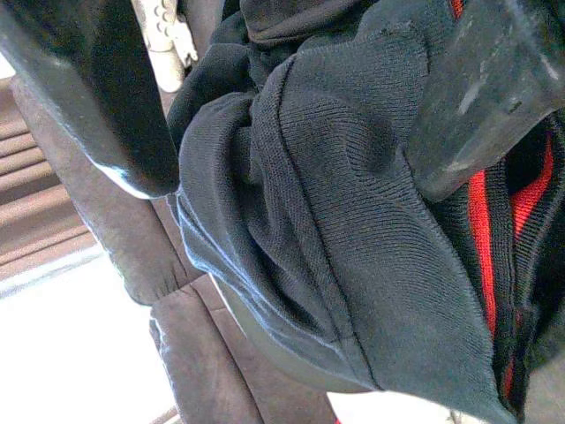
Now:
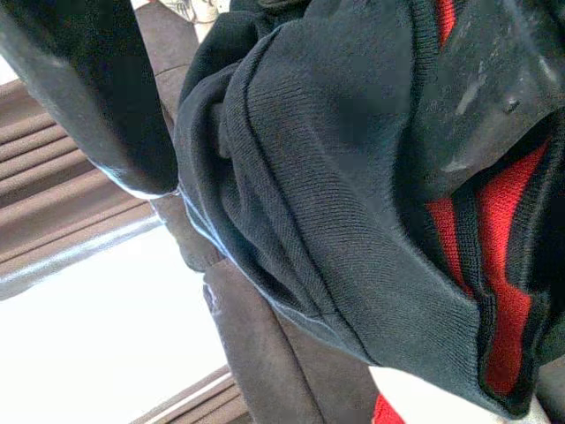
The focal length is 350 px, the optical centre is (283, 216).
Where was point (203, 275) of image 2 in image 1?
[150, 309]
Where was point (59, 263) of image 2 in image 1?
out of view
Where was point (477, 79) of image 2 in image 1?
on the gripper
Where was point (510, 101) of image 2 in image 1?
on the gripper
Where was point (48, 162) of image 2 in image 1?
out of view
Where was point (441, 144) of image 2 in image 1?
on the gripper
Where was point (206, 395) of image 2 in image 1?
out of view
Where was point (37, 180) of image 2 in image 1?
out of view
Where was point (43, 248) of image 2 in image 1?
out of view
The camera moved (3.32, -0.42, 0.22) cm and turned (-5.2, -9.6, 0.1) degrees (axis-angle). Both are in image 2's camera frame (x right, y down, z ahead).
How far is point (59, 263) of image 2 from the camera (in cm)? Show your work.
Same point in image 1: out of view, so can't triangulate
Estimated depth ≈ 105.1 cm
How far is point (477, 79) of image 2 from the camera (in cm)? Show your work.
Same point in image 1: it moves with the camera, so can't triangulate
Estimated depth ≈ 6.2 cm
